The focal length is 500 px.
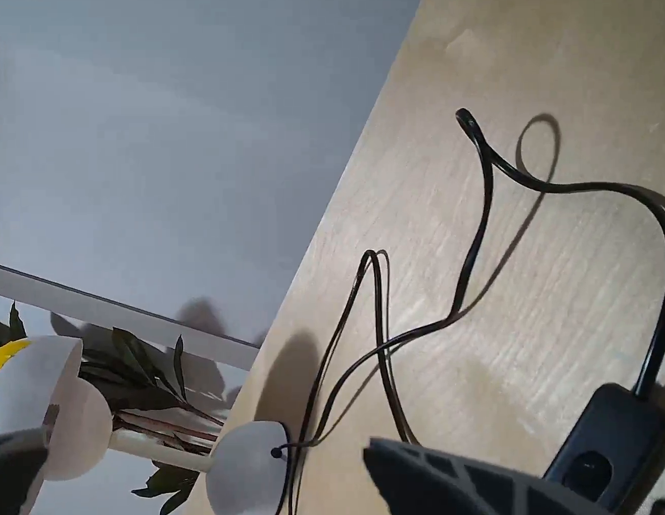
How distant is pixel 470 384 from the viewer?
266 mm

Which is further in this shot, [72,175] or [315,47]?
[72,175]

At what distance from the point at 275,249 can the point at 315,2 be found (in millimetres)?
793

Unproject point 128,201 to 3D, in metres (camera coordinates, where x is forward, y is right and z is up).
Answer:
(1.621, -0.680, 0.203)

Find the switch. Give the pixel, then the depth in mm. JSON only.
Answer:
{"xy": [603, 446], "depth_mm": 165}

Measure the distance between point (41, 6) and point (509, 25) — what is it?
54.11 inches

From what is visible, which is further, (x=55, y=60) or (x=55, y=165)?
(x=55, y=165)

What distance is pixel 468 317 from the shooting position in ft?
0.947

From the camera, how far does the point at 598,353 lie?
0.203m

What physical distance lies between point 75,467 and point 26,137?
1.463 m

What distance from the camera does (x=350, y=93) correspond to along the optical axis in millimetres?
1478

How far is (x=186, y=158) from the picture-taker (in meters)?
1.608

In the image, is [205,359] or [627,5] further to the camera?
[205,359]

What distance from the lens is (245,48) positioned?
1.376 m

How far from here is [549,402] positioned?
216 mm

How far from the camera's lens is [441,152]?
0.379m

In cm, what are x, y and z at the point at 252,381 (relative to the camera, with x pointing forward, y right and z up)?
(65.3, -10.1, -16.5)

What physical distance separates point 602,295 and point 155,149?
5.161ft
